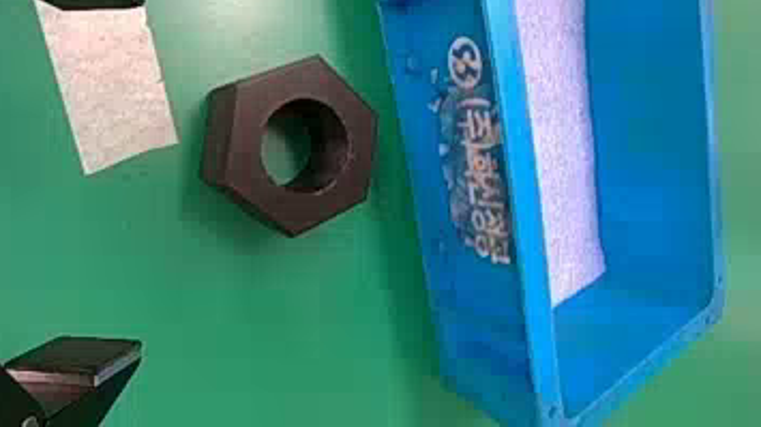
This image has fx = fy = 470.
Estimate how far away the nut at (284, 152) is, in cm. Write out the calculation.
Actual size ≈ 9.9 cm
Opposite edges: (205, 179), (376, 122)
Size in the image = √((376 - 205)² + (179 - 122)²) = 180 px
Depth = focal length · actual size / size in the image = 470 · 9.9 / 180 = 25.9 cm
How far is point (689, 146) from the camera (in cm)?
36.9
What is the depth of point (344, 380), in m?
0.33
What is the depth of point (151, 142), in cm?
25.5
